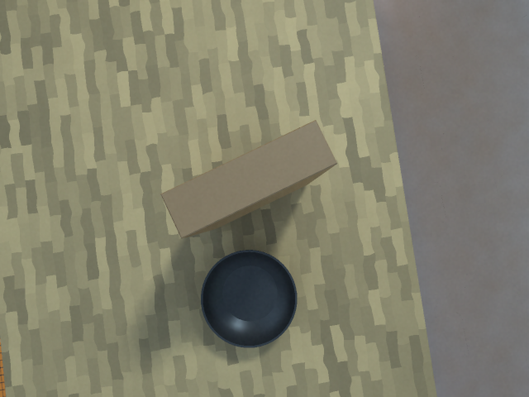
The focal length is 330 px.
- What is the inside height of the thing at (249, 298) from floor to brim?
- 1 inch
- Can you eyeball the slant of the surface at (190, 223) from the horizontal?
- 0 degrees
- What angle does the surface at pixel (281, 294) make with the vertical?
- 58 degrees
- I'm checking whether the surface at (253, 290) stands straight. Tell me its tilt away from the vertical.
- 90 degrees
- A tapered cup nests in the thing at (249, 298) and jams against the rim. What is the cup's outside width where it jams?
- 4 inches
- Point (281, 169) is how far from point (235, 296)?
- 9 inches
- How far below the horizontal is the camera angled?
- 87 degrees
